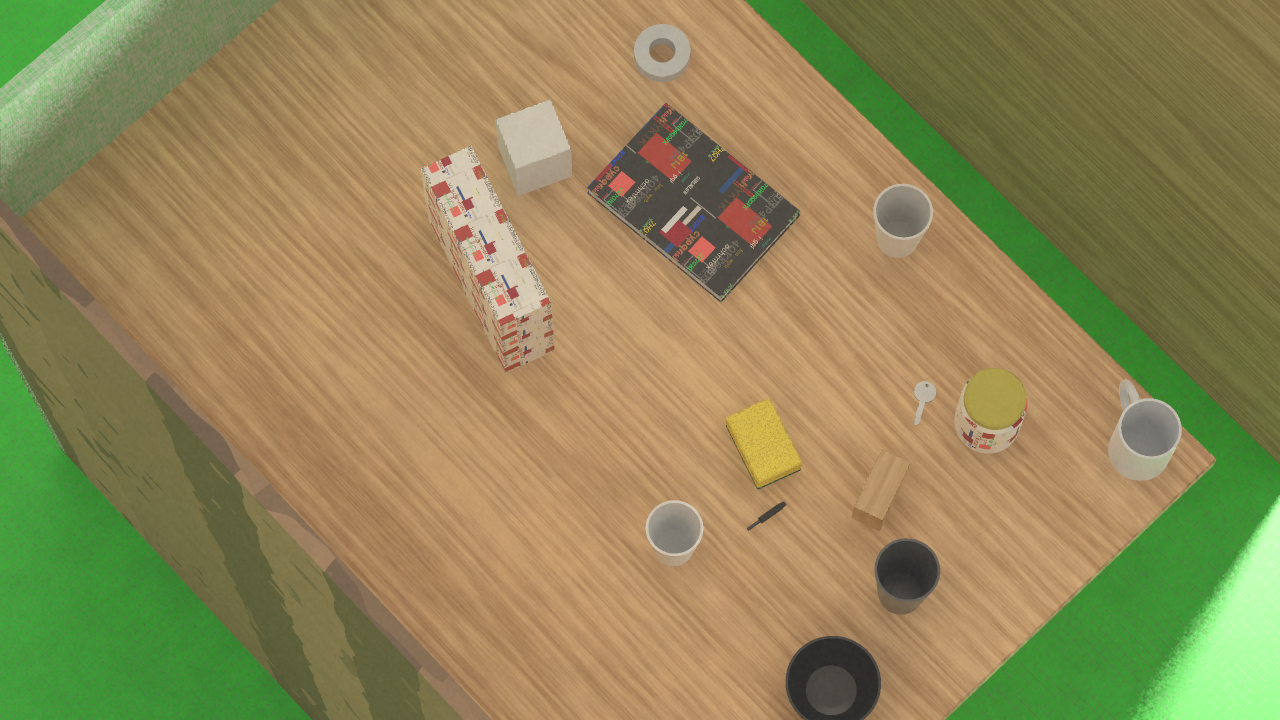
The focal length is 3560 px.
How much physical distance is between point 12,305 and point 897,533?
1.048 meters

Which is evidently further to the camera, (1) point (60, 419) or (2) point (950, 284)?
(1) point (60, 419)

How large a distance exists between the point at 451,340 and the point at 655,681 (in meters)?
0.472

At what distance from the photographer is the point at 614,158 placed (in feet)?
13.846

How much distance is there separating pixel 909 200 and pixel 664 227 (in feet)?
0.949

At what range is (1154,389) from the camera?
16.448 feet

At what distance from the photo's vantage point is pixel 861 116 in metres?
4.258

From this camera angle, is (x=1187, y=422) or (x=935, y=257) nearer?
(x=935, y=257)

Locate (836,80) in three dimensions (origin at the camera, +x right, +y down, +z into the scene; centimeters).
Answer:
(28.4, -40.4, 515.3)

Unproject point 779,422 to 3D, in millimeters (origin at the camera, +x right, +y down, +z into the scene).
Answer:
(161, 72, 4109)

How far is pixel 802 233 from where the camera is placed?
165.85 inches

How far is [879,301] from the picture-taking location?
13.738 feet

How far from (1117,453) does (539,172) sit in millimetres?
747

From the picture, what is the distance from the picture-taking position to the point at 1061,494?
4.117 meters

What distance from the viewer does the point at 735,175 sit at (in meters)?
4.214

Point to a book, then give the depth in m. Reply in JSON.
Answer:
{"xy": [693, 202], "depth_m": 4.204}

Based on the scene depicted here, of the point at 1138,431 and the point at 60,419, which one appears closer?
the point at 1138,431

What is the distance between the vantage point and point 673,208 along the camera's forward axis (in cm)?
420.1
